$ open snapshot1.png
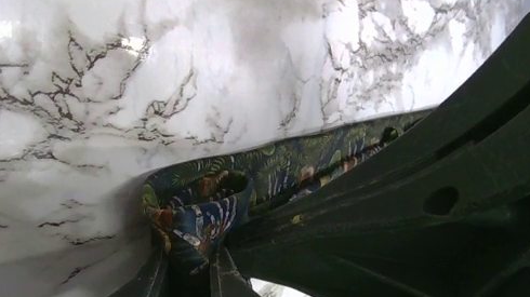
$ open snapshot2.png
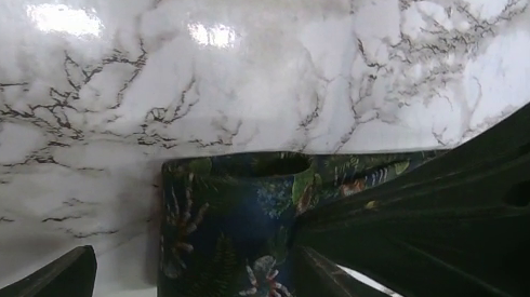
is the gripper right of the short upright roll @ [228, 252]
nope
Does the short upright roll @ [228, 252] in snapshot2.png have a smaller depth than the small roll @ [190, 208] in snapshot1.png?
nope
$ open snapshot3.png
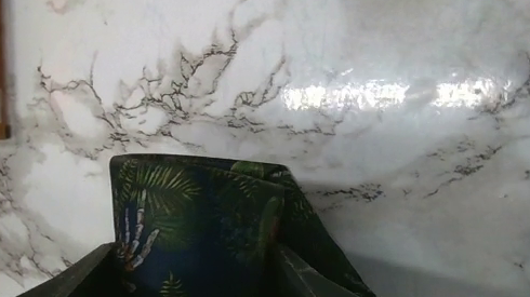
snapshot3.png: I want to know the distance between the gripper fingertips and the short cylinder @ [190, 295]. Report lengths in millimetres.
33
